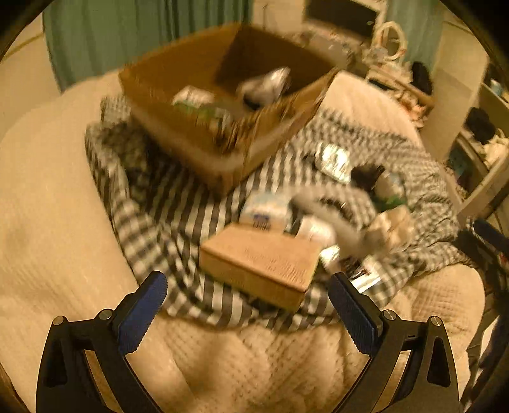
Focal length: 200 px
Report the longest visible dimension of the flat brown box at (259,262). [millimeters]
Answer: 100 millimeters
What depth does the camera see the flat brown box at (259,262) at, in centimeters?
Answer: 16.2 centimeters
